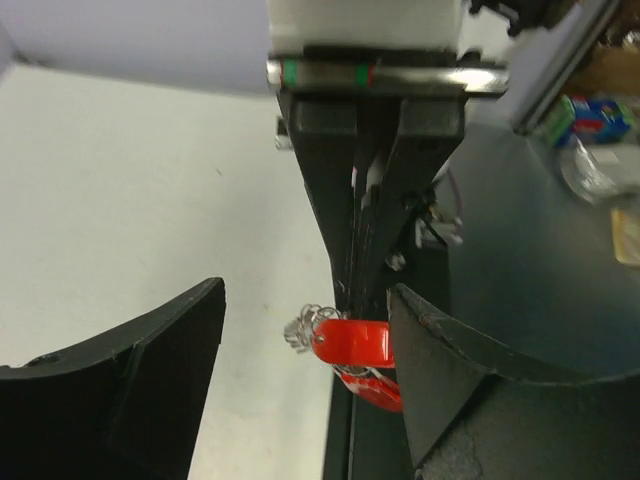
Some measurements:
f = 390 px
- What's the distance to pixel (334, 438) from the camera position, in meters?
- Around 0.487 meters.
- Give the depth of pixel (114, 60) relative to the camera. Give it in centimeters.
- Depth: 79.8 centimeters.
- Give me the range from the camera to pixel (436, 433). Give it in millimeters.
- Close to 85 millimeters.
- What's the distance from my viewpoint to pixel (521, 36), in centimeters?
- Looks like 39.5 centimeters.
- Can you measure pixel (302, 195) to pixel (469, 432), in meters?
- I'd say 0.613 meters.
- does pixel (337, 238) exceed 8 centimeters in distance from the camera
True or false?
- true
